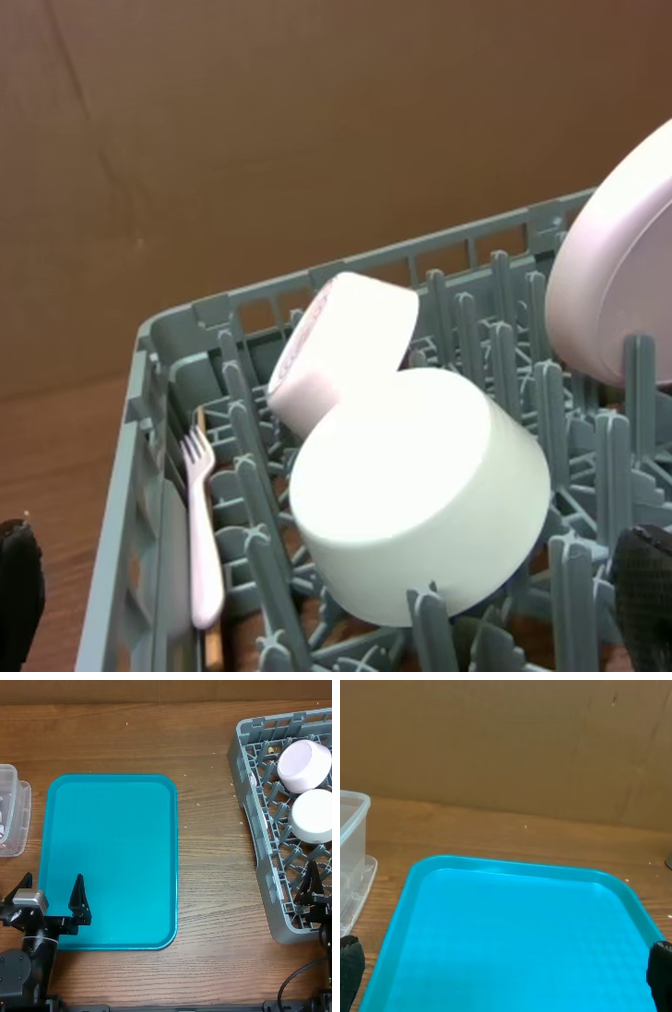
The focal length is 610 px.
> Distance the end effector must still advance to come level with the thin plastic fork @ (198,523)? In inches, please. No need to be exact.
7 inches
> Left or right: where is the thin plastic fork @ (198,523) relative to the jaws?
left
